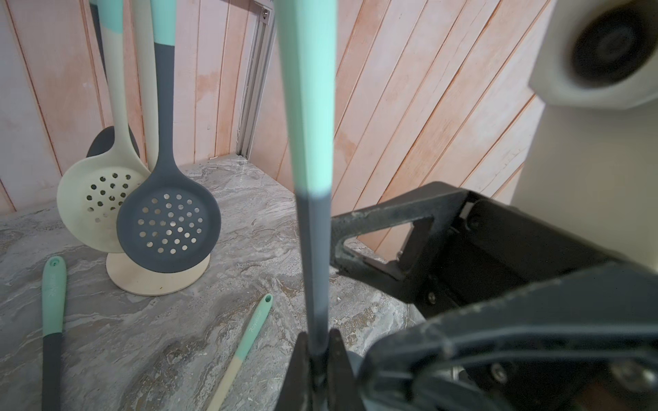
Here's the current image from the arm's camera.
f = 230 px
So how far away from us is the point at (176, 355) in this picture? 11.5 in.
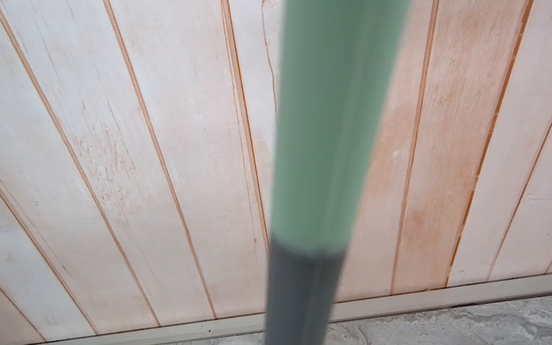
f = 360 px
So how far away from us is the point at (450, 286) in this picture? 15.6 in.
